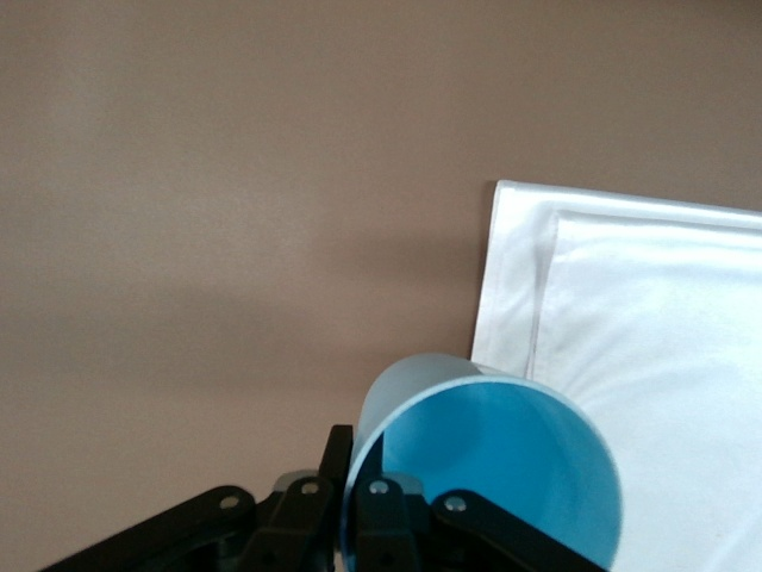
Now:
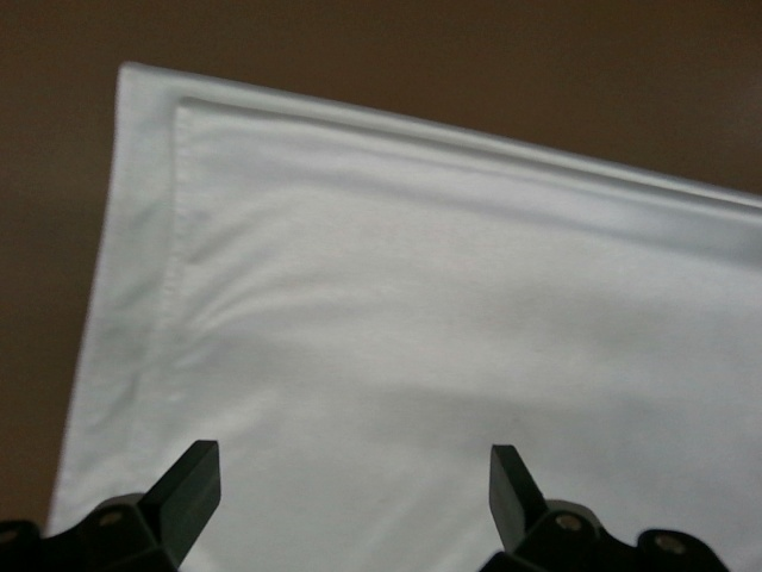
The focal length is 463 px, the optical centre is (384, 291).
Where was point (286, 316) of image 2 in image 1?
[636, 388]
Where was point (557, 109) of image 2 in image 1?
out of view
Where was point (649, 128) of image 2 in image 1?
out of view
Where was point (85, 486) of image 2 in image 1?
hidden
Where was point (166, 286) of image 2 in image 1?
[533, 372]
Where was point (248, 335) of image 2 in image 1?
[604, 407]
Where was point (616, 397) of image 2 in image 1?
out of view
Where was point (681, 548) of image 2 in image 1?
on the gripper
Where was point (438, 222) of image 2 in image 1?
out of view
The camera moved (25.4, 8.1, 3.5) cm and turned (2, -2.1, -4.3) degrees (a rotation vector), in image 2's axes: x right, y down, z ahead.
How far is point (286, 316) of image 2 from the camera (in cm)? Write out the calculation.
In image 1: (636, 388)
Lens distortion: small
Corrected for the turn = (636, 388) rotated by (-2, 2.1, 4.3) degrees = (652, 427)
Shift in x = 652 - 286 = 366 px
Pixels from centre = 652 - 384 = 268 px
Depth = (focal length * move right - pixels from centre * move ahead) / shift = (463 * 25.4 - 268 * 3.5) / 366 = (11760.2 - 938) / 366 = 10822.2 / 366 = 29.6 cm
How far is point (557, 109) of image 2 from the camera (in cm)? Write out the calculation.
In image 1: out of view, so can't triangulate
Estimated depth ≈ 28.8 cm
